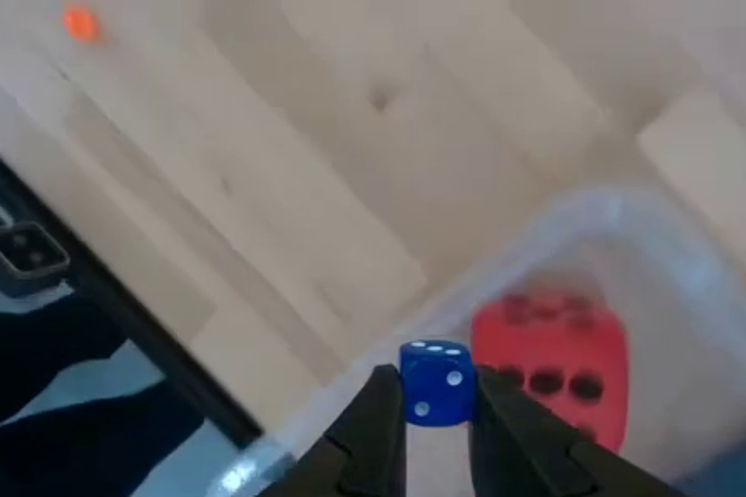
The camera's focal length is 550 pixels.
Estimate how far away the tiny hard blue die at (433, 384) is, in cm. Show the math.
Actual span: about 1.3 cm
Edge pixels: (403, 384), (475, 384)
Span in pixels = 475 - 403 = 72 px
Distance = focal length * actual span / span in pixels = 550 * 1.3 / 72 = 9.9 cm
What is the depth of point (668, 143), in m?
0.303
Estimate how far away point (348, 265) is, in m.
0.370
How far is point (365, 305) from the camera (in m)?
0.375
